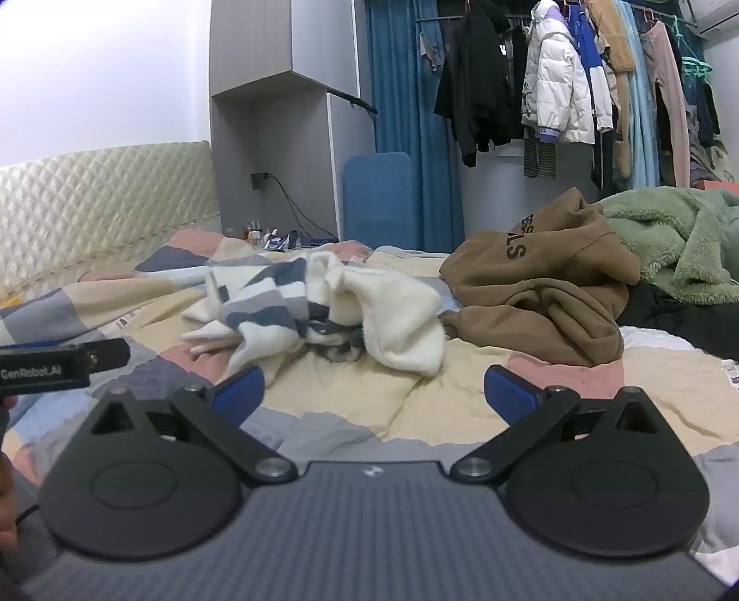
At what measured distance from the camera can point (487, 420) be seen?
1.141ft

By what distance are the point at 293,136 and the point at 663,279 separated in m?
1.75

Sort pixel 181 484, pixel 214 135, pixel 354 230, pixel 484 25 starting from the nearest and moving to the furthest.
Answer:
pixel 181 484, pixel 484 25, pixel 214 135, pixel 354 230

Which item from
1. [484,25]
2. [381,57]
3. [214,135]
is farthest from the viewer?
[381,57]

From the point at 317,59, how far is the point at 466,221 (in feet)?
5.19

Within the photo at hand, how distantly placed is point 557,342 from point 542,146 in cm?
177.4

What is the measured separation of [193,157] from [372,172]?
2.883 feet

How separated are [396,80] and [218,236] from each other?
1.92m

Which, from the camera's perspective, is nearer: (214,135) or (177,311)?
(177,311)

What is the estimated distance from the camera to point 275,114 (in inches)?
65.52

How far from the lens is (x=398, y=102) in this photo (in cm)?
223.9

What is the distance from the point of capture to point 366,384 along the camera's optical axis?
40.8 centimetres

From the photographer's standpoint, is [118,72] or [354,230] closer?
[118,72]

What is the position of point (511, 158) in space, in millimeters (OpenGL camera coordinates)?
(984, 915, -2185)

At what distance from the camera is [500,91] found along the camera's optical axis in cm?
124.7

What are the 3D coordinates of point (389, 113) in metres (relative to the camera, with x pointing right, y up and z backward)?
(0.116, 1.271, -2.279)

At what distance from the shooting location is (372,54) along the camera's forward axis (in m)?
2.17

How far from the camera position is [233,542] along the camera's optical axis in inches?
1.52

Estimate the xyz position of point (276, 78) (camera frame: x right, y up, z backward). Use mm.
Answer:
(-437, 940, -1290)

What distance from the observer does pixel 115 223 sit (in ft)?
2.99

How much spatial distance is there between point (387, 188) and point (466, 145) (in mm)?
449

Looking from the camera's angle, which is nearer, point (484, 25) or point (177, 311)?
point (177, 311)

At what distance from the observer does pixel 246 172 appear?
5.550 feet
